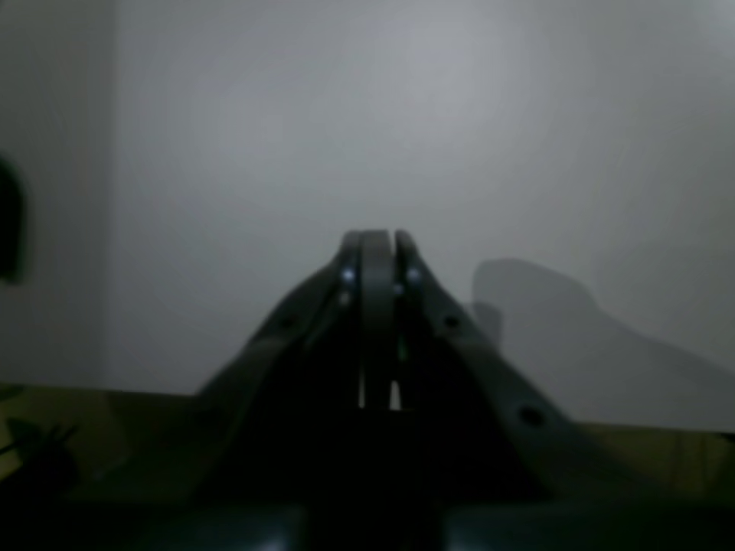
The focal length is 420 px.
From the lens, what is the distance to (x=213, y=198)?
0.227 metres

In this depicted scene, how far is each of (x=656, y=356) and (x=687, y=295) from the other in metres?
0.022

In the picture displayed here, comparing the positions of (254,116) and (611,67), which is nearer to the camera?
(611,67)

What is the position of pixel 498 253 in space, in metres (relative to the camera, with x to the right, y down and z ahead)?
(0.048, -0.008, 0.153)

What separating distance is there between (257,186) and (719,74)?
18.0 centimetres

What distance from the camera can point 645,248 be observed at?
0.127 meters

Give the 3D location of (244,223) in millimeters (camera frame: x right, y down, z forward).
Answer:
(-64, -27, 220)

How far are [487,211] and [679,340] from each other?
0.074 metres

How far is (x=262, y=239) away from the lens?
0.706 ft

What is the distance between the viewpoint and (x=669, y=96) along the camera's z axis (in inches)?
4.56

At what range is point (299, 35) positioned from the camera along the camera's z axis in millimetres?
176

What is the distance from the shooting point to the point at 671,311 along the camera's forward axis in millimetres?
127

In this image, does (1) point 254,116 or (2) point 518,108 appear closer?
(2) point 518,108

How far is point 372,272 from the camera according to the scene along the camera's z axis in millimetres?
99

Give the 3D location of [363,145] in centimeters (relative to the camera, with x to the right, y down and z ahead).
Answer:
(-0.2, -5.3, 17.1)

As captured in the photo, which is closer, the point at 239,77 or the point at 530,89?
the point at 530,89

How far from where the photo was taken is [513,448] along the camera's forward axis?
57 millimetres

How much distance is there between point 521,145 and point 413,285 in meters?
0.076

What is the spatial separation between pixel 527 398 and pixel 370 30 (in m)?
0.148

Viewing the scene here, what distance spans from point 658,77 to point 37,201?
1.211 feet

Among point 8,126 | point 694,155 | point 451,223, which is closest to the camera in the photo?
point 694,155

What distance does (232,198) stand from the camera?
220 millimetres

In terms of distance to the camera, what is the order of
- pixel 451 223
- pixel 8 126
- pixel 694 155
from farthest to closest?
pixel 8 126 → pixel 451 223 → pixel 694 155
